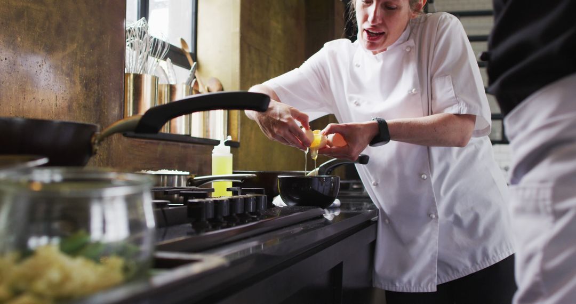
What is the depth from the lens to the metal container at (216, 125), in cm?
294.5
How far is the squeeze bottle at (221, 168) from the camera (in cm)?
191.5
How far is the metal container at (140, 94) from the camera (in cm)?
211.7
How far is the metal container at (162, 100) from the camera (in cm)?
230.3
